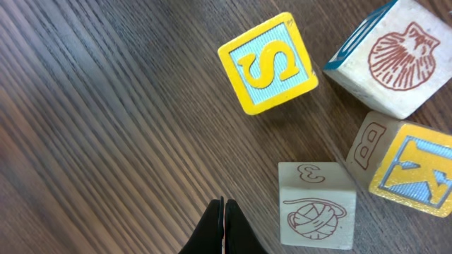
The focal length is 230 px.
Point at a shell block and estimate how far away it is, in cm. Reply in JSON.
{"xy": [395, 57], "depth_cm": 7.7}
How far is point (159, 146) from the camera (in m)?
0.138
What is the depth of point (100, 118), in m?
0.142
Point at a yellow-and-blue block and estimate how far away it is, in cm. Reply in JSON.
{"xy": [417, 169], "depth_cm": 8.3}
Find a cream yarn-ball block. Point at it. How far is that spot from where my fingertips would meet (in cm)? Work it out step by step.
Where the fingertips would meet: at (223, 210), depth ≈ 9.5 cm
Cream yarn-ball block: at (316, 204), depth ≈ 9.5 cm
Ahead = object depth - fingertip depth = 9.5 - 9.5 = 0.0 cm
Right of the fingertips ≈ 3.9 cm
Down from the fingertips ≈ -0.2 cm
Straight-line distance = √(ahead² + right² + down²) = √(0.0² + 3.9² + (-0.2)²) = 3.9 cm
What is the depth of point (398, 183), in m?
0.085
